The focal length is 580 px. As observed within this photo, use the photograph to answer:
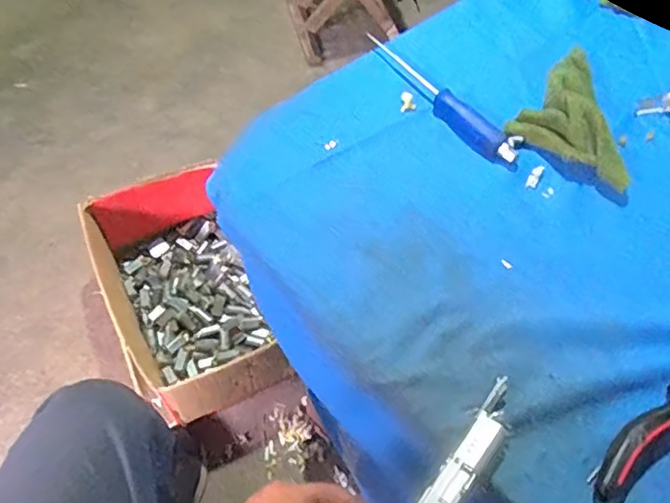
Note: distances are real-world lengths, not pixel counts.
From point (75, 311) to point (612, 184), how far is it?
0.936 meters

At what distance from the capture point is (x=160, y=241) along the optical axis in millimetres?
1112

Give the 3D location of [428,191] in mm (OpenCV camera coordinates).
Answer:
(78, -50, 474)

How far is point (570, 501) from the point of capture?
0.348 m

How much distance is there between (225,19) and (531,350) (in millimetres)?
1524

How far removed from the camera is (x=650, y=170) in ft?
1.624

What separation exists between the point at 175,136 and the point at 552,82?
0.978 m

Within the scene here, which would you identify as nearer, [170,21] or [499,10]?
[499,10]

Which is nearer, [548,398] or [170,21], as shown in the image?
[548,398]

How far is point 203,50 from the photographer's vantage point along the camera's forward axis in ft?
5.189

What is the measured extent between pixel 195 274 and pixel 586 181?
30.53 inches

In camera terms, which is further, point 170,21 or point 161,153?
point 170,21

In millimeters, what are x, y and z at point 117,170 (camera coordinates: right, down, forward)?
(-461, -173, 1262)

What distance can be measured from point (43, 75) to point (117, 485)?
1.184 meters

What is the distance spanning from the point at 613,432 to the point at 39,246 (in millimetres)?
1100

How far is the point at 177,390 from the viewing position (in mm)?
825

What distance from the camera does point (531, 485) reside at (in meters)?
0.351

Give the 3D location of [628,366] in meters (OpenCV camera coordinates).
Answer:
(0.202, 0.079, 0.393)

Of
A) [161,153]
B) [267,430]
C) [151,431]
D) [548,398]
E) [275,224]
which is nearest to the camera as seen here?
[548,398]

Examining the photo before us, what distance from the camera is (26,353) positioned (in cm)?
103.8

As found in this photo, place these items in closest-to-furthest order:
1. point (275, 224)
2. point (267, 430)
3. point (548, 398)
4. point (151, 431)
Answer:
1. point (548, 398)
2. point (275, 224)
3. point (151, 431)
4. point (267, 430)

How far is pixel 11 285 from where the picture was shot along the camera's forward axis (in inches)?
43.71

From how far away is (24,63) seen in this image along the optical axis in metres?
1.372
